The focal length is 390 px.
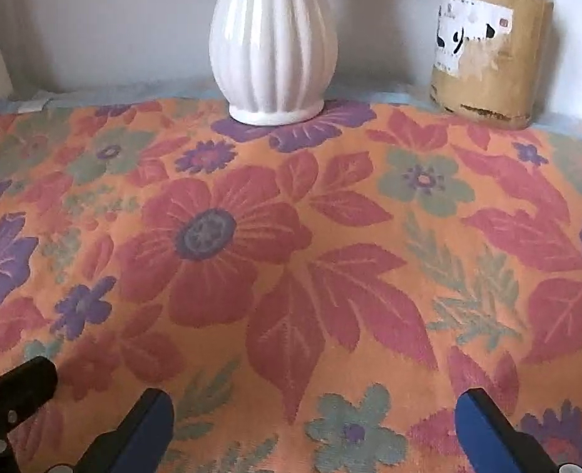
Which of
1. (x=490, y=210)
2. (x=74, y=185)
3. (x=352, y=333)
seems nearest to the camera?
(x=352, y=333)

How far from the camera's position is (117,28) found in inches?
13.91

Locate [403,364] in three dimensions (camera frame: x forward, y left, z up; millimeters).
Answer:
(134, -42, -47)

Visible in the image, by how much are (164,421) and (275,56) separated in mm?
219

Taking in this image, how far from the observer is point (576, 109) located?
1.044 feet

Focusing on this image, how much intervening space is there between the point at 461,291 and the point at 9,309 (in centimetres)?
22.5

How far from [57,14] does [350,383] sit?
1.596 ft

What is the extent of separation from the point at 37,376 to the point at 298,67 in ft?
0.75

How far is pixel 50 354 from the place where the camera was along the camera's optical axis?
0.14m

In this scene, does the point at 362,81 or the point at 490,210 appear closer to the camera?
the point at 490,210

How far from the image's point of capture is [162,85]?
362mm

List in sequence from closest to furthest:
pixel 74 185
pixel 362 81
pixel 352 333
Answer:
1. pixel 352 333
2. pixel 74 185
3. pixel 362 81

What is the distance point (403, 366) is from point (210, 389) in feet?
0.24

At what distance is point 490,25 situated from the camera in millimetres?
227

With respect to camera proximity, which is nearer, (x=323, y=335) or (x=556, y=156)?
(x=323, y=335)

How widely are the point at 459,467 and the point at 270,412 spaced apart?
0.07 m

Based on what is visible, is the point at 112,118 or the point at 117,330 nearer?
the point at 117,330

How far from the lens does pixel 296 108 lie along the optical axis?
268 millimetres

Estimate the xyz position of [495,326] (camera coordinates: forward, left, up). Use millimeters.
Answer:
(143, -86, -36)

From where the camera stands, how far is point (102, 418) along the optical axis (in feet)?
0.40

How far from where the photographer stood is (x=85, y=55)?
0.38 m

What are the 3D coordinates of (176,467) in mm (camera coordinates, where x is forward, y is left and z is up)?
(108, 40, -75)

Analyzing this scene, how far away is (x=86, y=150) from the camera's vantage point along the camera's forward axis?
0.27m
